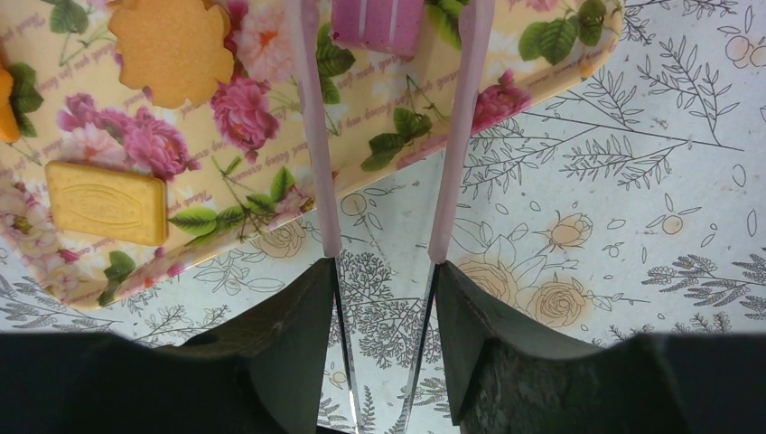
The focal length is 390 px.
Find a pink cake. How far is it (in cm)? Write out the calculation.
Pixel: (378, 23)
Edges: (331, 28), (419, 28)
Size in the image = 419 − 331 = 88 px
True size ≈ 3.1 cm
Depth = focal length × true size ÷ size in the image = 390 × 3.1 ÷ 88 = 13.7 cm
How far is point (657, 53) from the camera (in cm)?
16.2
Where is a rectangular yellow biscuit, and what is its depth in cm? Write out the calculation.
Pixel: (107, 201)
Edges: (48, 194), (166, 213)
Size in the image = √((166 − 48)² + (213 − 194)²) = 120 px
True size ≈ 5.7 cm
Depth = focal length × true size ÷ size in the image = 390 × 5.7 ÷ 120 = 18.5 cm
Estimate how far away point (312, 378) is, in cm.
10.4
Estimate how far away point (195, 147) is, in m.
0.184
